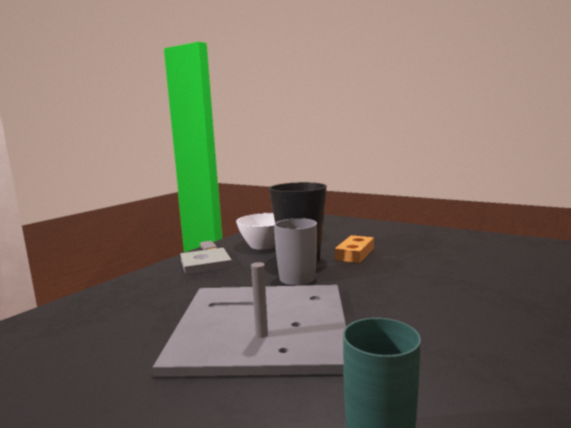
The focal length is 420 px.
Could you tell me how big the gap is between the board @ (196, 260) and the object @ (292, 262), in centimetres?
7.9
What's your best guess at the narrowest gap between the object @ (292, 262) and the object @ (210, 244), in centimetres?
14.5
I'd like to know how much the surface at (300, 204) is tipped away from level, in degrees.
83
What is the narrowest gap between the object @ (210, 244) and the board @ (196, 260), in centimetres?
1.4
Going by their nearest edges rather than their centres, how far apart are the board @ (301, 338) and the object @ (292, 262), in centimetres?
2.2
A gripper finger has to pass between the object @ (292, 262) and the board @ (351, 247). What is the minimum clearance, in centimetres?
6.0
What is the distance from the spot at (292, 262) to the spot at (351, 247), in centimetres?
13.3
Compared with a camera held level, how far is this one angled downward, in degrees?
13
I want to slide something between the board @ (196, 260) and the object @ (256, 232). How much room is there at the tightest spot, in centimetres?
3.9
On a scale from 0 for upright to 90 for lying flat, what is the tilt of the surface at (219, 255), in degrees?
90
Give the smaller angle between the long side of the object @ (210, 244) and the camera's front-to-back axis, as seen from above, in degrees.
24
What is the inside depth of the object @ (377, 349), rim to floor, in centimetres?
7.2
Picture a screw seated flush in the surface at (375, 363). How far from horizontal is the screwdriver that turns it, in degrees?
0
